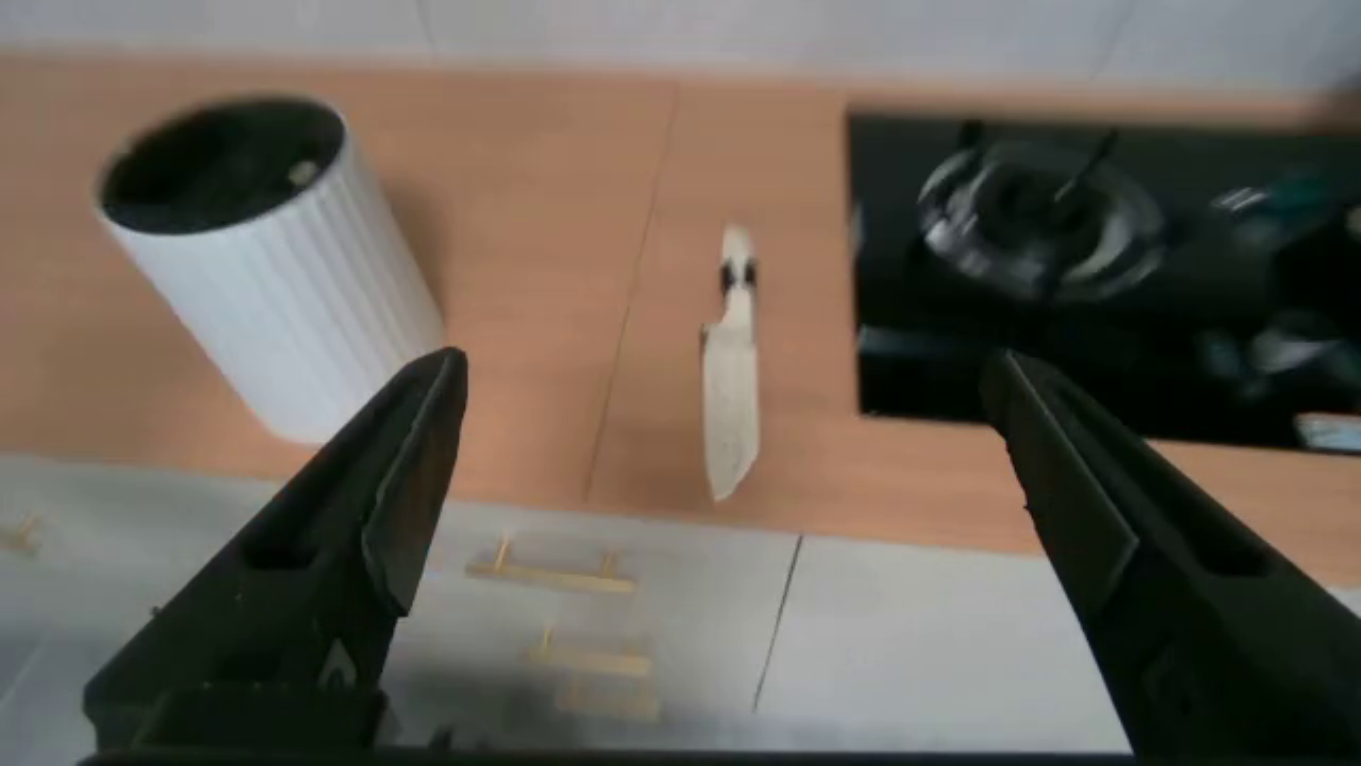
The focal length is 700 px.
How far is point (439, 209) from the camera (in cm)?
65.9
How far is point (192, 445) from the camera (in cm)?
52.0
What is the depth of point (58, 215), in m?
0.684
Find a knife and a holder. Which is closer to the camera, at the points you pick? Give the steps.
Knife: pixel (732, 394), depth ≈ 51.0 cm
Holder: pixel (266, 267), depth ≈ 38.3 cm
Depths: 38.3 < 51.0
Closer to the camera: holder
